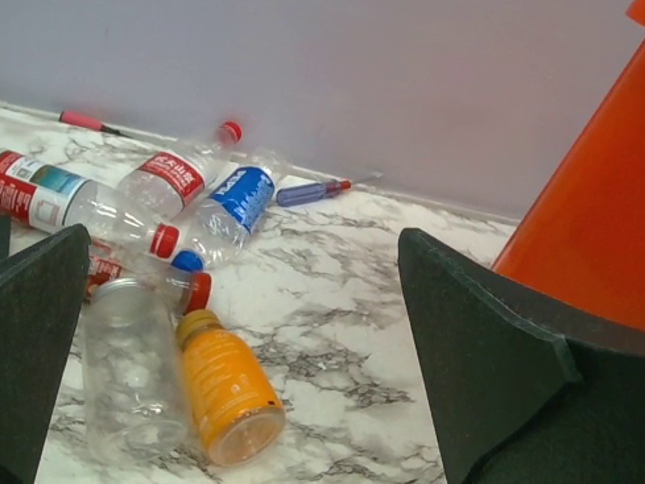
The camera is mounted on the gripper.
Question: How far does the orange bin lie from the point of view of this shot?
Answer: 36.0 cm

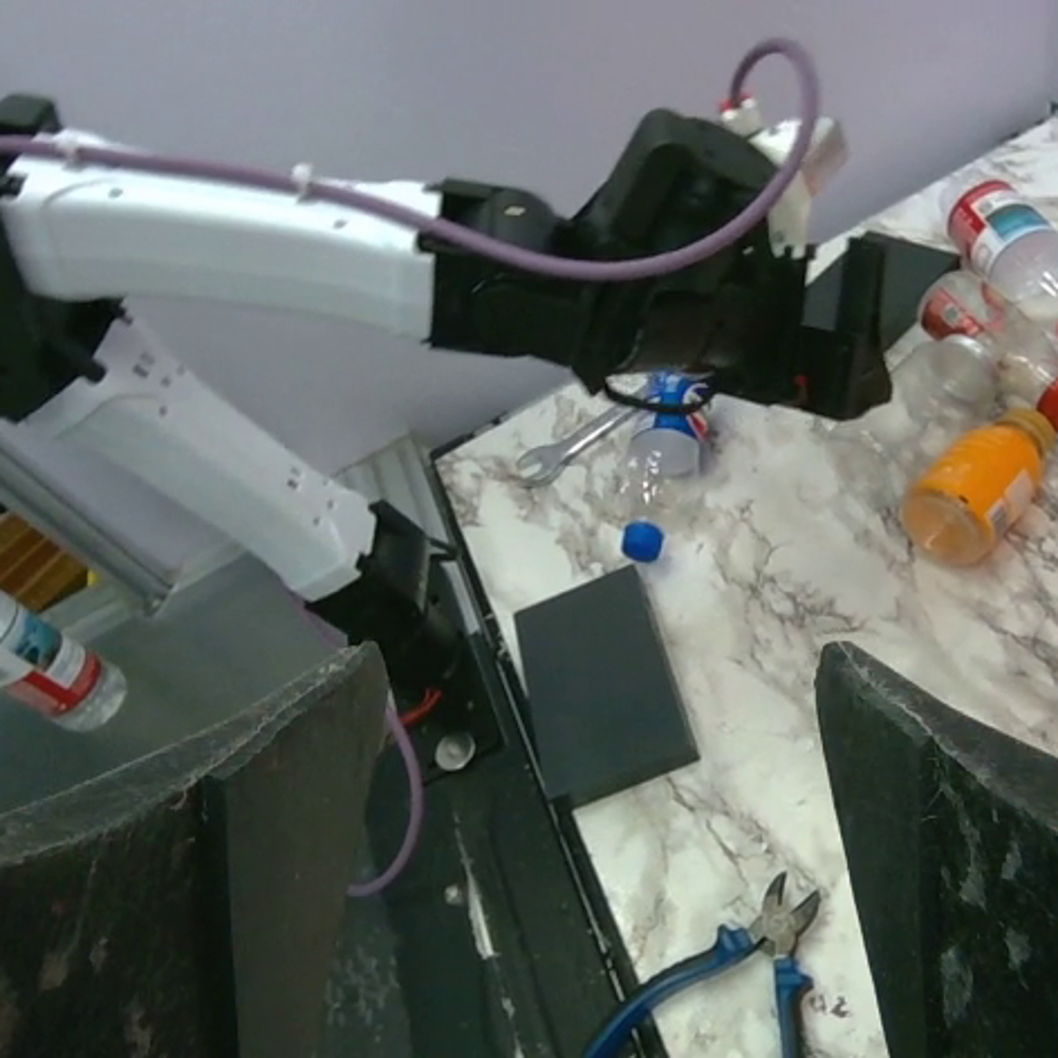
Question: How far does the orange bottle at x=976, y=492 lie from the point of view of this shot?
Answer: 55.1 cm

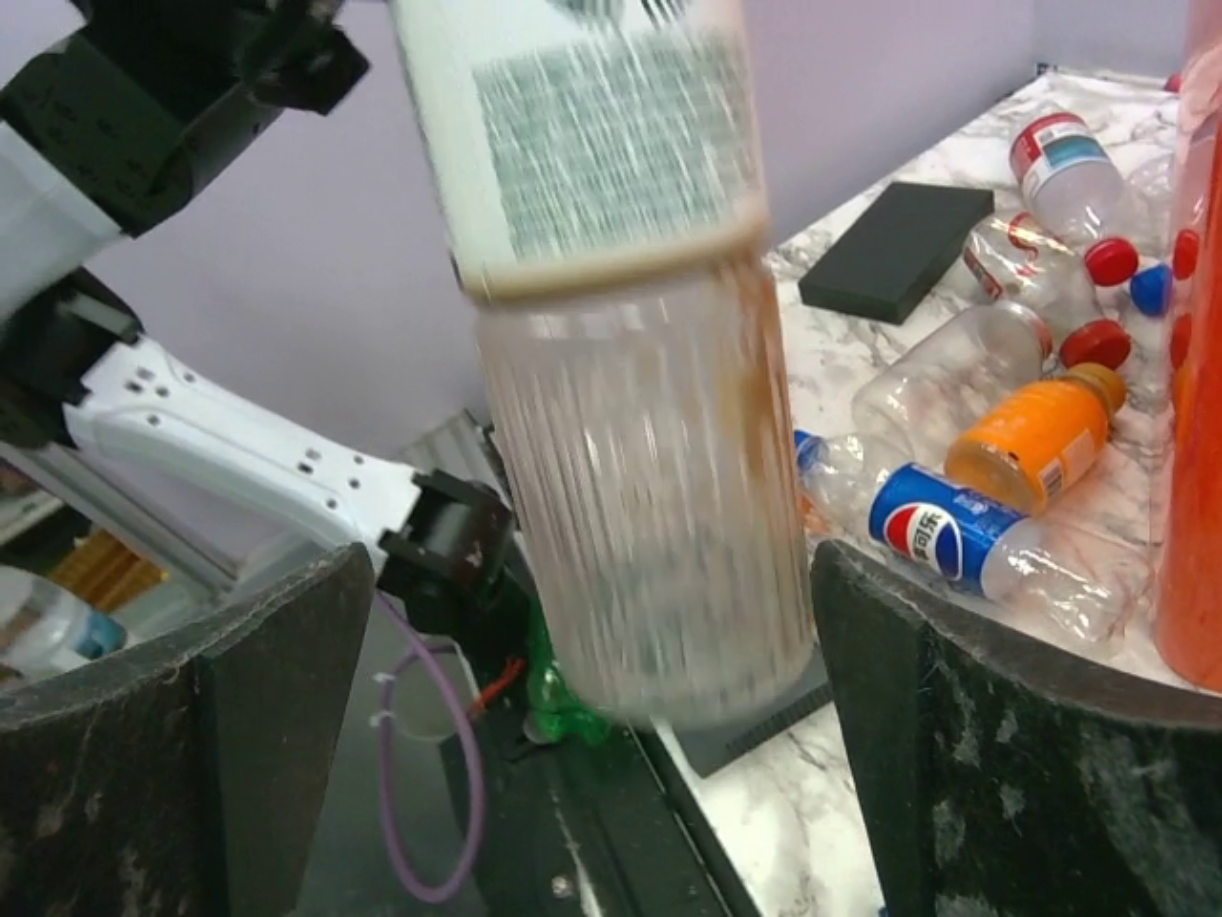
Question: How far does the blue-labelled bottle at x=1028, y=564 lie from the point of view of this shot?
Answer: 39.0 cm

